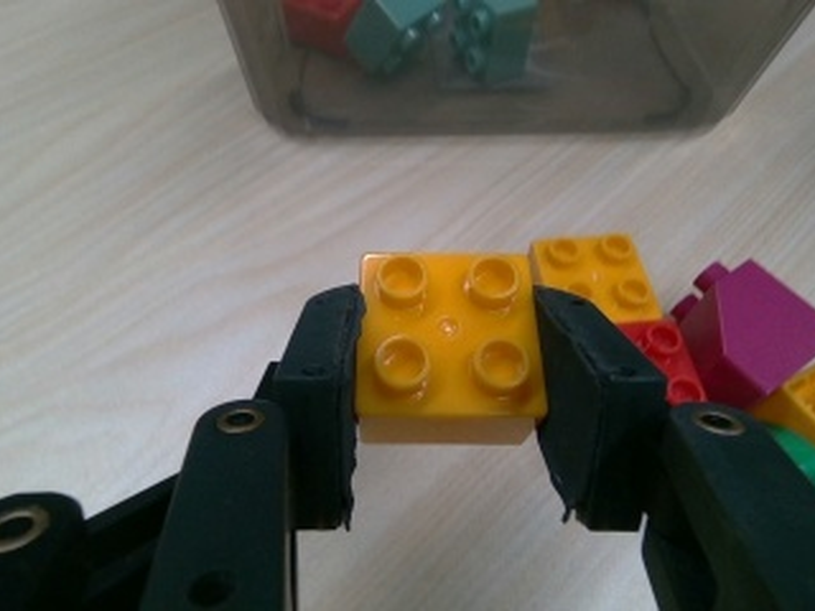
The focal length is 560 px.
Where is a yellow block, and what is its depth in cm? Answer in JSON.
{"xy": [446, 350], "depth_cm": 9.6}
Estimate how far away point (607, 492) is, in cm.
7.5
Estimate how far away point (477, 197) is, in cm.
20.9
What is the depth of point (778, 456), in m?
0.062
